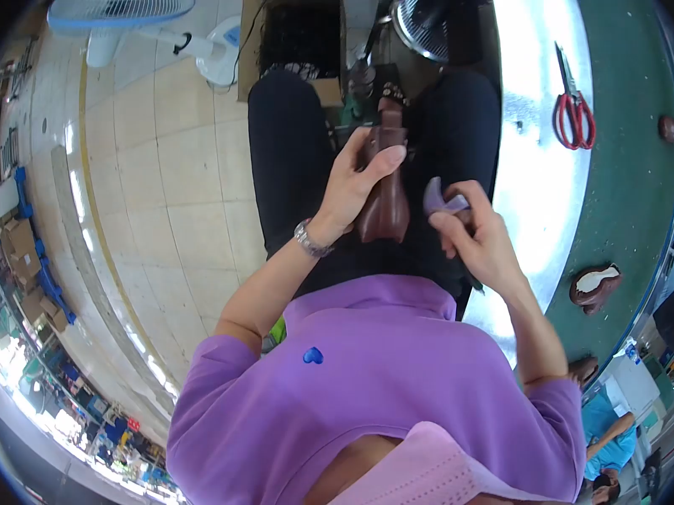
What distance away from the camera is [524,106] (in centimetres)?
27.5

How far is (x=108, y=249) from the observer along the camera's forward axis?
4.538ft

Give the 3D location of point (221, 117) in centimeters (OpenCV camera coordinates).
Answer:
(-52.8, -61.4, 97.4)

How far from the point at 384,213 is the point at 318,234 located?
79 millimetres

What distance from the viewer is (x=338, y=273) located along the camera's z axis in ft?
1.472

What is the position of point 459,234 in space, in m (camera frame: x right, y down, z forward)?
(0.128, -0.019, 0.251)

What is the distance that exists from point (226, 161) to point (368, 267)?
3.189ft

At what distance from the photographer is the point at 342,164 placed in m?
0.285

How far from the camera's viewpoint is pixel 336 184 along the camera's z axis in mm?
282

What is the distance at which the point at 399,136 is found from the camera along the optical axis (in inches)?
9.57

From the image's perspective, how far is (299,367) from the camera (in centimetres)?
19.3

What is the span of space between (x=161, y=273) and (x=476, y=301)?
177.1 centimetres

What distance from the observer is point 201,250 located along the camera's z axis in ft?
4.420

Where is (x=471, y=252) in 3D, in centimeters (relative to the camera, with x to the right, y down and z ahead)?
(13.7, -0.1, 23.8)

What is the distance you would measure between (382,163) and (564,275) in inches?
20.84

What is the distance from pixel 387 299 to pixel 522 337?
0.638 ft

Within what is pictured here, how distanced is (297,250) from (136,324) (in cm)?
235.2

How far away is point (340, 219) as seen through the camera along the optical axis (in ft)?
0.930
